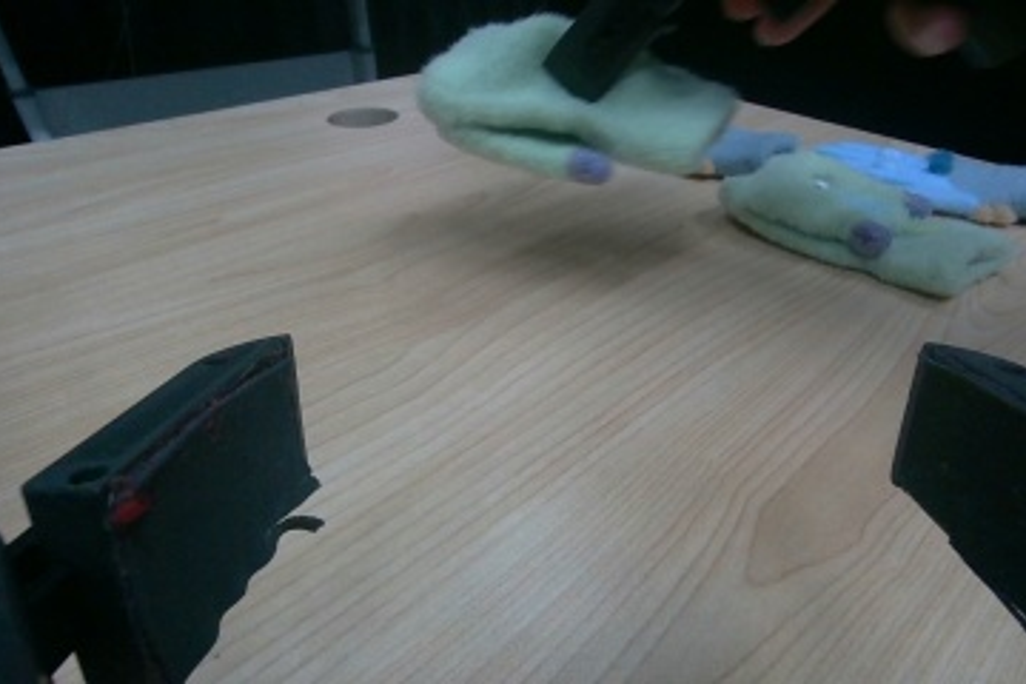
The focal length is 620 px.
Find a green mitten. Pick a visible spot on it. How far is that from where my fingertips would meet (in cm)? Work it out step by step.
Where the fingertips would meet: pixel (594, 383), depth ~ 11.4 cm
Green mitten: pixel (503, 109), depth ~ 22.4 cm
Ahead = object depth - fingertip depth = 22.4 - 11.4 = 11.0 cm
Right of the fingertips ~ -2.4 cm
Down from the fingertips ~ -9.2 cm
Straight-line distance = sqrt(ahead**2 + right**2 + down**2) = sqrt(11.0**2 + (-2.4)**2 + (-9.2)**2) = 14.5 cm
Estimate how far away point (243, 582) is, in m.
0.079
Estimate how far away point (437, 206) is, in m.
0.315
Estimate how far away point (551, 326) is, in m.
0.230
